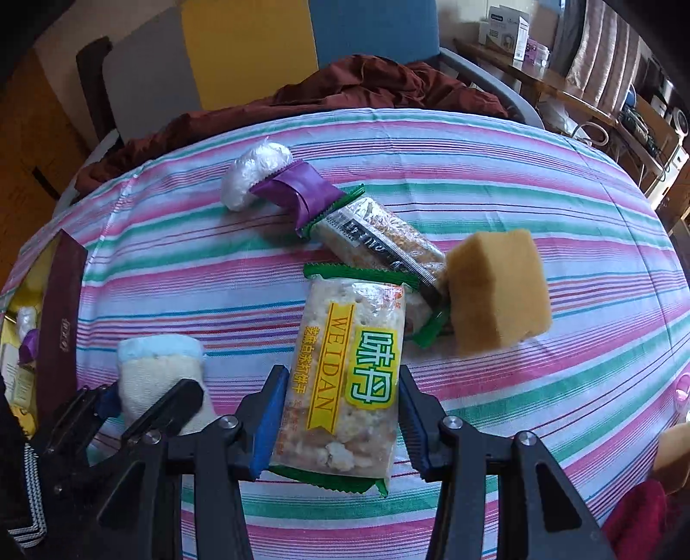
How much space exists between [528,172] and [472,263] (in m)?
0.21

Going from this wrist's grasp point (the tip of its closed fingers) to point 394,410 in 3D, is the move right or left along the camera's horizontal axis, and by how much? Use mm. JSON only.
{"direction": "right", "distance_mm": 21}

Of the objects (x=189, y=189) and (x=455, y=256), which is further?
(x=189, y=189)

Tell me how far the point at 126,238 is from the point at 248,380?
222mm

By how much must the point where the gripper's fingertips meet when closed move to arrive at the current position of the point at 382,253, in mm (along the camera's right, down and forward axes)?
(25, -65, 27)

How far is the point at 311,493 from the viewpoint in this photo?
11.6 centimetres

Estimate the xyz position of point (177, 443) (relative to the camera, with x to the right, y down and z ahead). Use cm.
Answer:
(-5.3, 4.6, 6.5)

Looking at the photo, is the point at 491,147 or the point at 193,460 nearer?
the point at 193,460

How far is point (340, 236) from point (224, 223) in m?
0.11

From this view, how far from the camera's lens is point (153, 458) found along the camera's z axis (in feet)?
0.17

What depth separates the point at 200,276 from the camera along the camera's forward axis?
0.18 m

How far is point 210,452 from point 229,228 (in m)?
0.18

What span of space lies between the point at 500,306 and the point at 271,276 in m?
0.14

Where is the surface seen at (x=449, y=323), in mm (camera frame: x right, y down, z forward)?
(68, 14, 153)

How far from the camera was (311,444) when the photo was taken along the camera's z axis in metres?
0.09

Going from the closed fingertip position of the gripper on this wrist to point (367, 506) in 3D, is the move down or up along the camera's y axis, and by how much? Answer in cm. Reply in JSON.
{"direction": "down", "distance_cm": 7.4}

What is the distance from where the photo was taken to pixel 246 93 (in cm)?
57.9

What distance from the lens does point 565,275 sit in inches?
6.32

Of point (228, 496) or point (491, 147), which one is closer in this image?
point (228, 496)

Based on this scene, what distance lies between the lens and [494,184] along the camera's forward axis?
0.20m

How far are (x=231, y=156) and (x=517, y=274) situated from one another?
29.2 centimetres

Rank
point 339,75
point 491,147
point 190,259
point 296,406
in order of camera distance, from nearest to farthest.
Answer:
point 296,406
point 190,259
point 491,147
point 339,75

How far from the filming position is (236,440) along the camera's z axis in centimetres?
7.0

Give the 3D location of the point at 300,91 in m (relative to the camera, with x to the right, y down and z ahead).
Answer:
(-0.068, -0.366, 0.353)

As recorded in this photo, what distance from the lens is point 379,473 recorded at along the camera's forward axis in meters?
0.09

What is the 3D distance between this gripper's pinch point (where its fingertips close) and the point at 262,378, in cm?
5.1

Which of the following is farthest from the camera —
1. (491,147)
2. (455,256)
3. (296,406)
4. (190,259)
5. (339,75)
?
(339,75)
